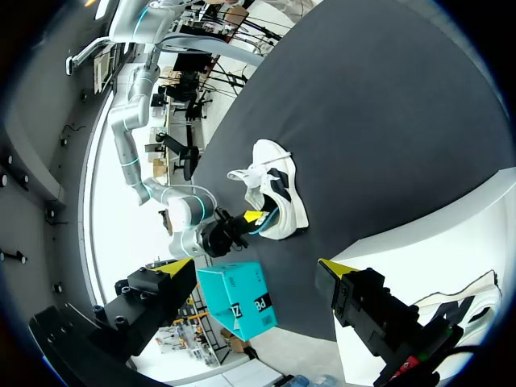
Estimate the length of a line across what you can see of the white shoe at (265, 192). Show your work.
Actual span ~ 13.9 cm
Edge pixels: (248, 202), (294, 177)
Apparent span = sqrt((294 - 248)**2 + (202 - 177)**2) = 52 px
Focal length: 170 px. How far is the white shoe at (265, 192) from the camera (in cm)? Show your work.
Distance = focal length * actual span / apparent span = 170 * 13.9 / 52 = 45.4 cm
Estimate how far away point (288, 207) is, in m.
0.406
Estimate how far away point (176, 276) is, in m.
0.075
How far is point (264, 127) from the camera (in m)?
0.533
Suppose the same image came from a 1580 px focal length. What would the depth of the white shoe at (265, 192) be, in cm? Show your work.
Distance = focal length * actual span / apparent span = 1580 * 13.9 / 52 = 422.3 cm
